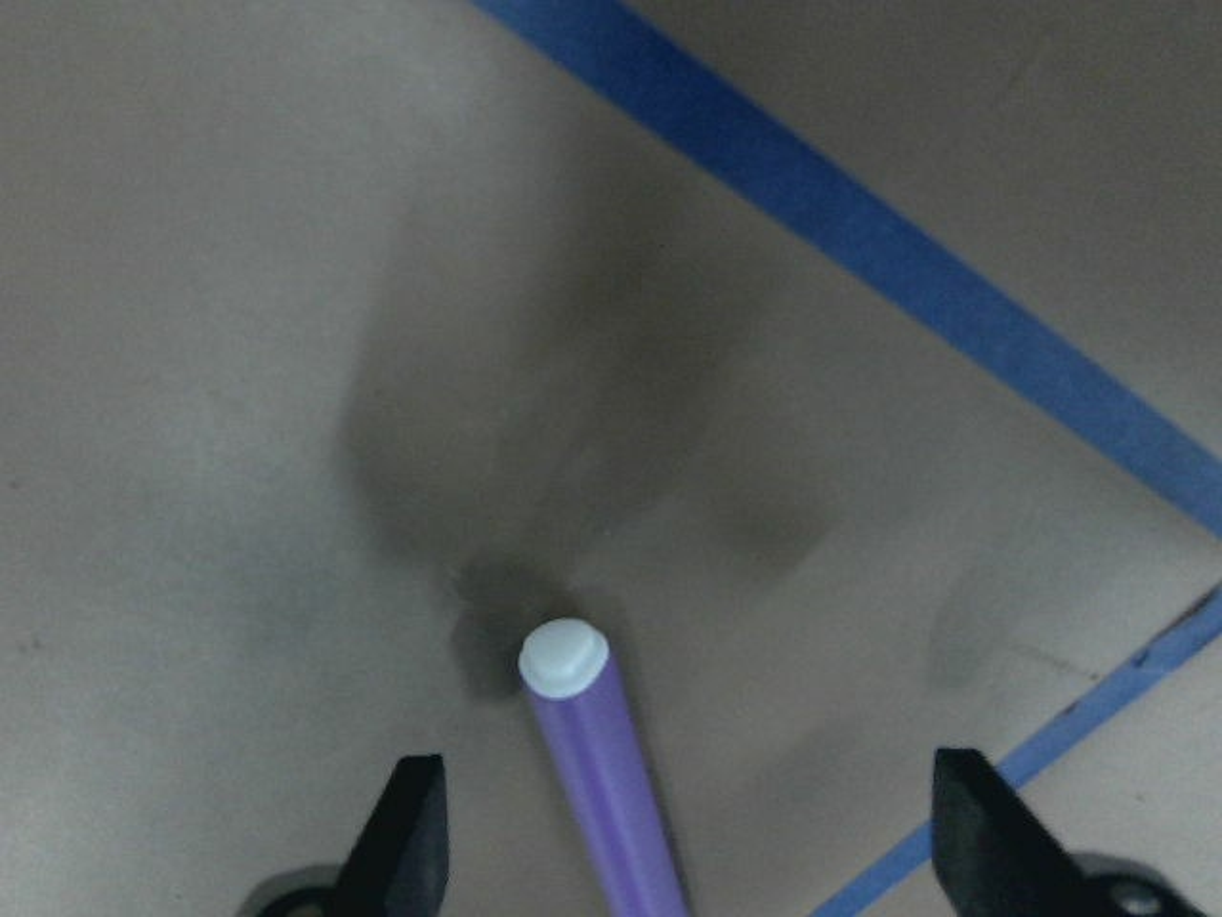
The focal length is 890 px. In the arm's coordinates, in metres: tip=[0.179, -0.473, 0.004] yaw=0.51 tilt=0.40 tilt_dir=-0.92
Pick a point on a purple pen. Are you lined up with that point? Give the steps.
Purple pen: pixel (569, 673)
Going straight down, the gripper lands at: (677, 731)
Error right in the picture ~ -0.019 m
Error up in the picture ~ 0.027 m
Picture right, in the arm's axes = (cos(yaw), sin(yaw)) = (cos(0.51), sin(0.51)) = (0.873, 0.488)
Picture up, in the arm's axes = (-sin(yaw), cos(yaw)) = (-0.488, 0.873)
Move = error right * picture right + error up * picture up = -0.019 * (0.873, 0.488) + 0.027 * (-0.488, 0.873) = (-0.030, 0.014) m
Goal = tip + move = (0.179, -0.473) + (-0.030, 0.014) = (0.149, -0.459) m
Distance to move = sqrt((-0.030)**2 + 0.014**2) = 0.033 m
Lined up (within 0.02 m)? 0.033 >= 0.02, so no
